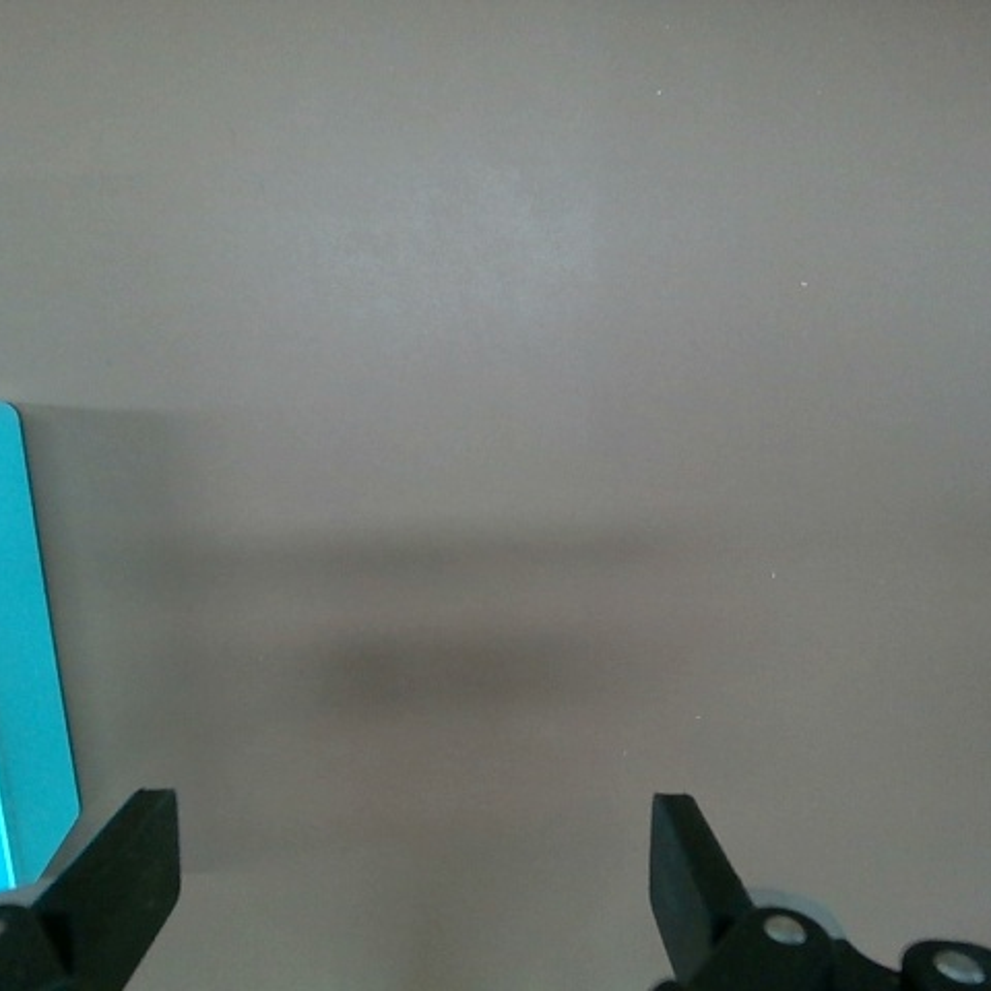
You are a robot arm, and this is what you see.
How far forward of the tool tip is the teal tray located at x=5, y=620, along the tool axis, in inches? approx. 12.6 in
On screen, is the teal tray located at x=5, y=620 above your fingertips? yes
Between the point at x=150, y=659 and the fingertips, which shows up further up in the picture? the point at x=150, y=659
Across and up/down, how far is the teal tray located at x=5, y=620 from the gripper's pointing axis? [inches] left by 10.8 in; down by 1.5 in
